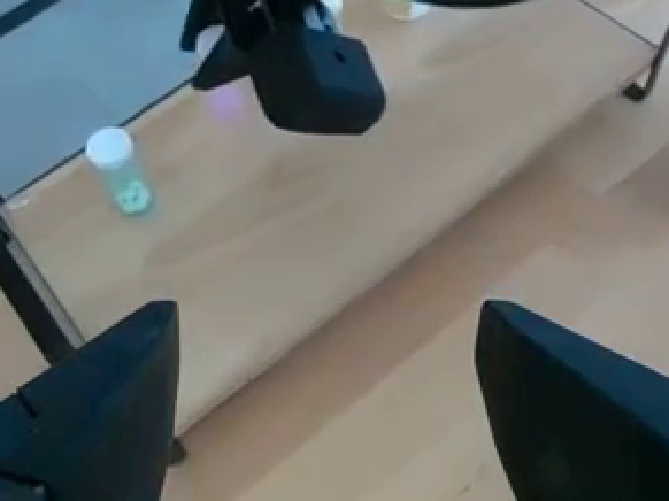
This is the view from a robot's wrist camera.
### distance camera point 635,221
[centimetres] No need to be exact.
50 centimeters.

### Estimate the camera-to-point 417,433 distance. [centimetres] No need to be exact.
44 centimeters.

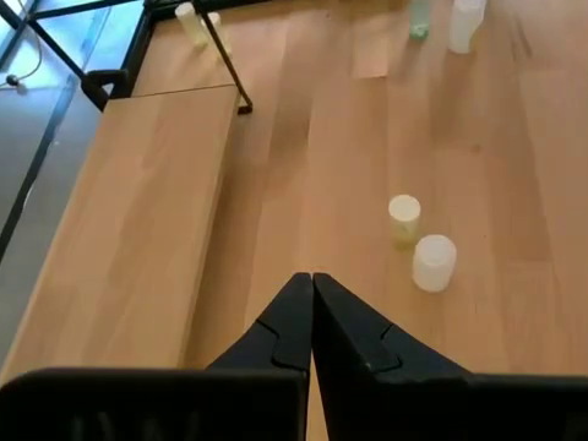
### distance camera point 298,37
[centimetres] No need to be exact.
57 centimeters.

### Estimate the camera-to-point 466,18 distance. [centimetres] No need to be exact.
45 centimeters.

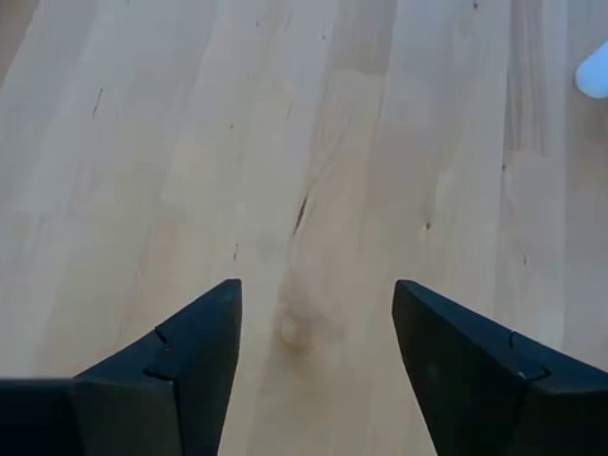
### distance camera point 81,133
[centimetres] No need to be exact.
29 centimeters.

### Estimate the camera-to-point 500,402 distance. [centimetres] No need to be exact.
6 centimeters.

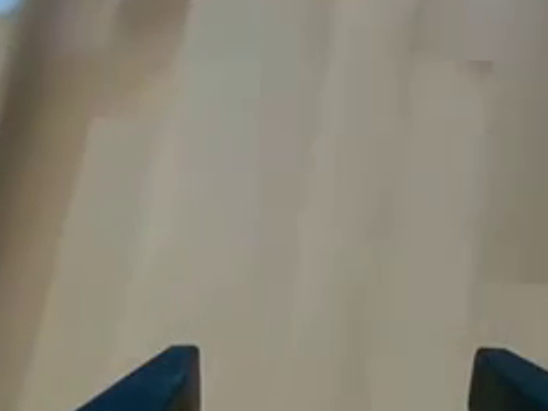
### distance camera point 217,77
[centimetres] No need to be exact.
47 centimeters.

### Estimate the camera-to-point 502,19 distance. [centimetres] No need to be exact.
45 centimeters.

